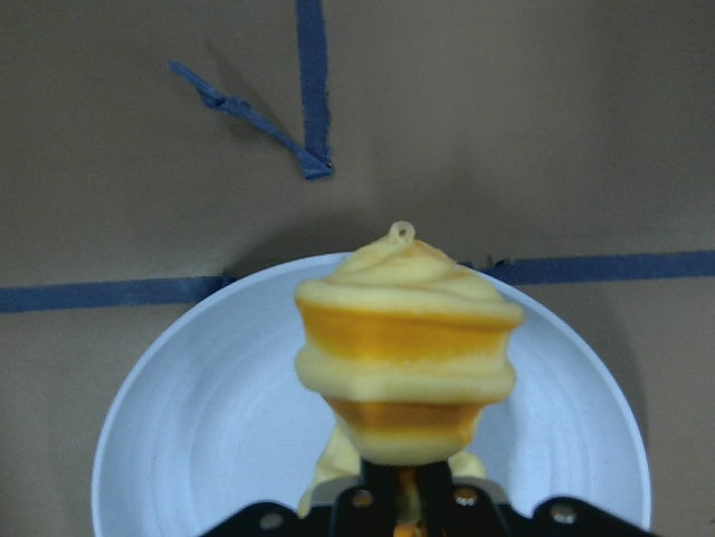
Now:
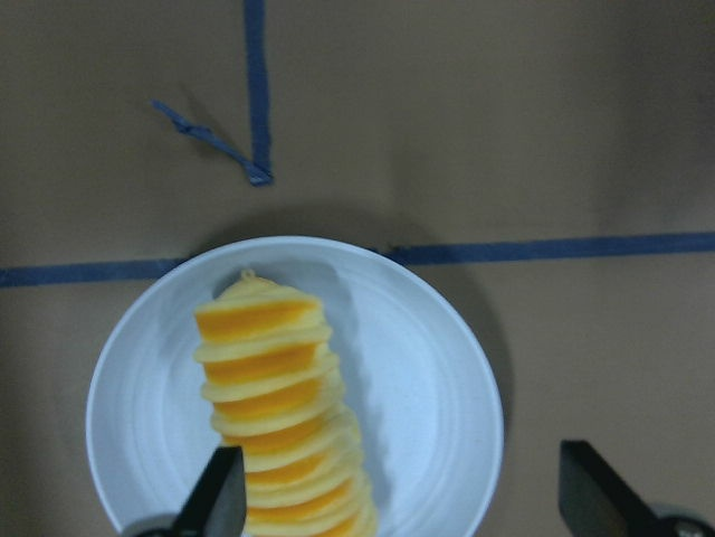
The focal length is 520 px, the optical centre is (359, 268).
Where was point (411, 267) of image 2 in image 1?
[522, 288]
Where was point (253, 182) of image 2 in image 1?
[306, 175]
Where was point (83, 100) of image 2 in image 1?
[74, 64]
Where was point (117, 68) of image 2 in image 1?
[121, 20]
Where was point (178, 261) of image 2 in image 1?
[210, 280]
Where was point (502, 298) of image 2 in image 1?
[635, 326]
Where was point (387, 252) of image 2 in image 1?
[486, 267]
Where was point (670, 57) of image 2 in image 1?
out of view
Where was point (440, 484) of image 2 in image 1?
out of view
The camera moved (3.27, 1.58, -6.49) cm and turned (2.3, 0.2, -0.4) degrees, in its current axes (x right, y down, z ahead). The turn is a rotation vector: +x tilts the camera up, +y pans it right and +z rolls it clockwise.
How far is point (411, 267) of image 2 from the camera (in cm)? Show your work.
Match in image 1: (522, 288)
Lens distortion: small
Corrected for the turn = (522, 288) rotated by (-2.3, -0.2, 0.4) degrees = (520, 310)
Parallax in x = 520 - 411 = 109 px
Pixels from centre = 520 - 359 = 161 px
Depth = (focal length × move right - pixels from centre × move ahead) / parallax = (520 × 3.27 - 161 × (-6.49)) / 109 = (1700.4 - (-1044.89)) / 109 = 2745.29 / 109 = 25.2 cm
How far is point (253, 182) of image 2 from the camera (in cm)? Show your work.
Match in image 1: (306, 175)
Lens distortion: small
Corrected for the turn = (306, 175) rotated by (-2.3, -0.2, 0.4) degrees = (305, 196)
Parallax in x = 305 - 253 = 52 px
Pixels from centre = 305 - 359 = -54 px
Depth = (focal length × move right - pixels from centre × move ahead) / parallax = (520 × 3.27 - (-54) × (-6.49)) / 52 = (1700.4 - 350.46) / 52 = 1349.94 / 52 = 26.0 cm
